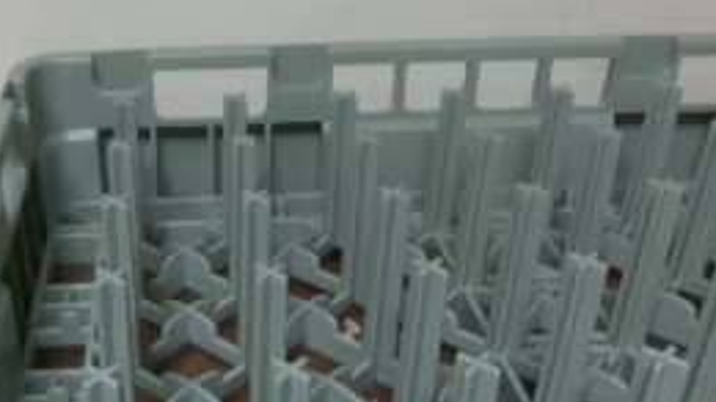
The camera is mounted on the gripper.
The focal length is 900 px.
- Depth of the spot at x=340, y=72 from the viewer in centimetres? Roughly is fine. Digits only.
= 50
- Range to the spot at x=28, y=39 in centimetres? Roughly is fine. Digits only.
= 55
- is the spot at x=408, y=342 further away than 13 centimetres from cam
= yes
